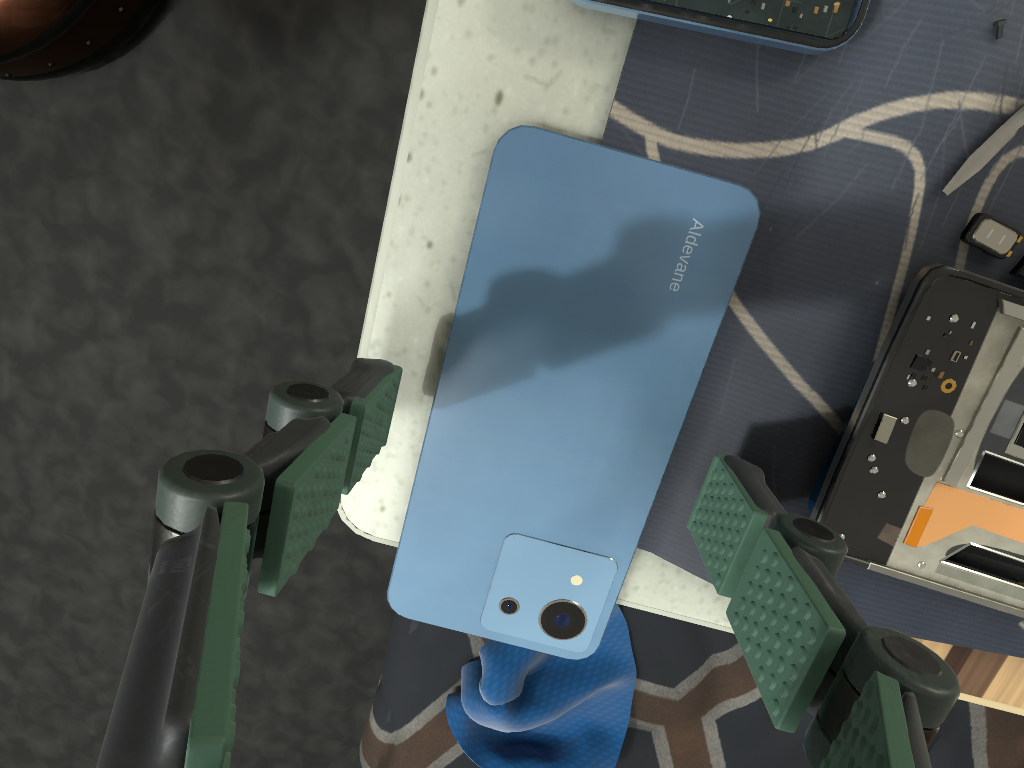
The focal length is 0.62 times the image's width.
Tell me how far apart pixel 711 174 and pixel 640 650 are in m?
0.464

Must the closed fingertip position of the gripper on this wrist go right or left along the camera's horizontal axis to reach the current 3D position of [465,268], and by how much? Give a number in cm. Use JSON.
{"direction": "left", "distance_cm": 2.3}

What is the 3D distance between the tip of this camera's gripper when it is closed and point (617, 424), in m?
0.039

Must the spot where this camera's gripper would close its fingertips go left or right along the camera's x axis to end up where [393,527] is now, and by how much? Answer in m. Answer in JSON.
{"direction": "left", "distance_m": 0.049}

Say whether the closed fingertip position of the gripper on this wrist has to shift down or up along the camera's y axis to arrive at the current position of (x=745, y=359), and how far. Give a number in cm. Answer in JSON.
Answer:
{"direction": "up", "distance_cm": 3.0}

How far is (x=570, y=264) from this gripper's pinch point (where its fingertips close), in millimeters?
60

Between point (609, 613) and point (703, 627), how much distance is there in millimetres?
365

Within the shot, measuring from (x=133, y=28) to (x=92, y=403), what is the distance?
55.5cm

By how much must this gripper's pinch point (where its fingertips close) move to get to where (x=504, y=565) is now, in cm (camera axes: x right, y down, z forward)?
(-1.2, 3.7, 4.7)

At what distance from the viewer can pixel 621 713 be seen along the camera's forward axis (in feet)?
1.833

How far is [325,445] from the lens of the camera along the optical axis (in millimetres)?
125

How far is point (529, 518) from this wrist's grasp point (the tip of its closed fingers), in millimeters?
46

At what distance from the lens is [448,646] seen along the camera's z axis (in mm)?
557

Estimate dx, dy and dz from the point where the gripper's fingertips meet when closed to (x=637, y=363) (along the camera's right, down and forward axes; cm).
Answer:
(2.8, -2.9, 2.4)

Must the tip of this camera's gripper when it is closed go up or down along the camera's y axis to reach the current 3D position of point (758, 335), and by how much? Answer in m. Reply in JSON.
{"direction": "up", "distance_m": 0.037}

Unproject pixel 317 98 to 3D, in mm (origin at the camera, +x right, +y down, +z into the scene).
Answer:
(-261, -384, 868)

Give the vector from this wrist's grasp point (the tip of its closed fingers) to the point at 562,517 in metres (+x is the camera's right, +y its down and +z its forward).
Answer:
(0.007, 0.020, 0.041)

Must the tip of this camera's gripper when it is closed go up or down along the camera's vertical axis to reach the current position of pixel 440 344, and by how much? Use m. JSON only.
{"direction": "up", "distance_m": 0.035}

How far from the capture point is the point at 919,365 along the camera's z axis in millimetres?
169

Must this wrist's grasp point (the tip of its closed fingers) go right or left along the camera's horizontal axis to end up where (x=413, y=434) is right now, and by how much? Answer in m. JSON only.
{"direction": "left", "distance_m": 0.041}
